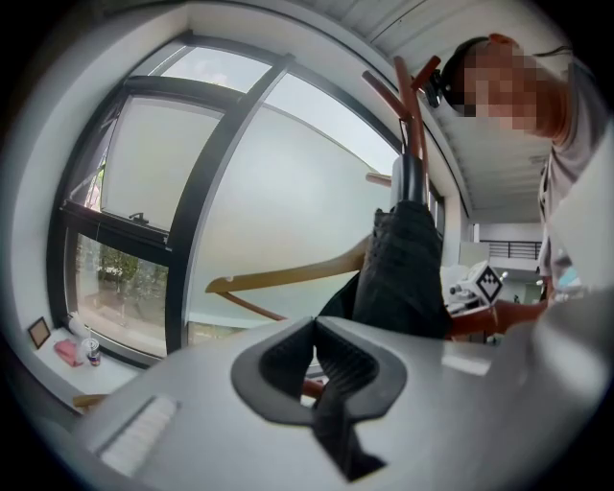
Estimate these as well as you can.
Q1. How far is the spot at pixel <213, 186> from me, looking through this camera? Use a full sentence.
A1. Seen from the camera, the spot at pixel <213, 186> lies at a depth of 537 mm.

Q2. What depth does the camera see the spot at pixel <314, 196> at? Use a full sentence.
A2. The distance between the lens and the spot at pixel <314, 196> is 831 mm.

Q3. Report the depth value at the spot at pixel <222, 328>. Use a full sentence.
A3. The distance from the camera to the spot at pixel <222, 328> is 638 mm.

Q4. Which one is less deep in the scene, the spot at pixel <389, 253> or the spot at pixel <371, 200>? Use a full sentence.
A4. Of the spot at pixel <371, 200> and the spot at pixel <389, 253>, the one nearer the lens is the spot at pixel <389, 253>.

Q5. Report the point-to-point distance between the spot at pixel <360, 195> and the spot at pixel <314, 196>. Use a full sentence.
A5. The estimated distance from the spot at pixel <314, 196> to the spot at pixel <360, 195> is 384 mm.

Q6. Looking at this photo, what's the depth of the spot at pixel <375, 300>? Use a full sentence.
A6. The scene depth at the spot at pixel <375, 300> is 104 mm.

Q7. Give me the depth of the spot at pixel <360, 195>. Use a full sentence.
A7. The z-distance from the camera to the spot at pixel <360, 195> is 991 mm.

